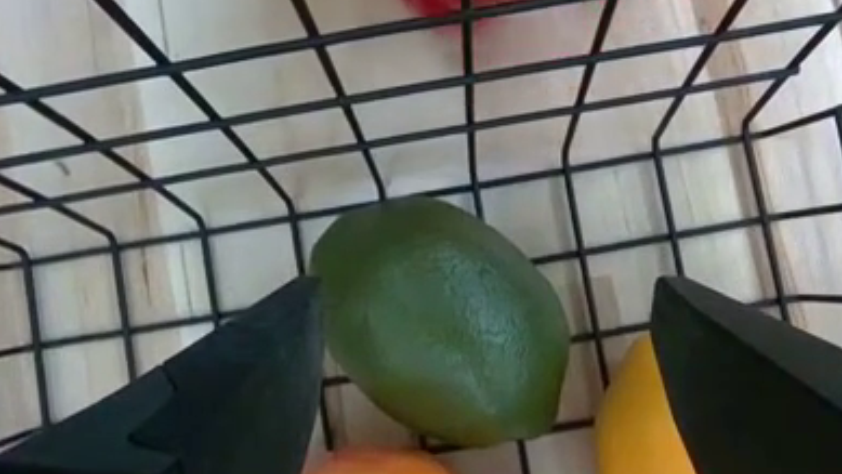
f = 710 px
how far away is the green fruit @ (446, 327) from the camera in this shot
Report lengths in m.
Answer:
0.164
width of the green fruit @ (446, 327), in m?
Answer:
0.052
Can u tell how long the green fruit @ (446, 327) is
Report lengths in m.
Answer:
0.074
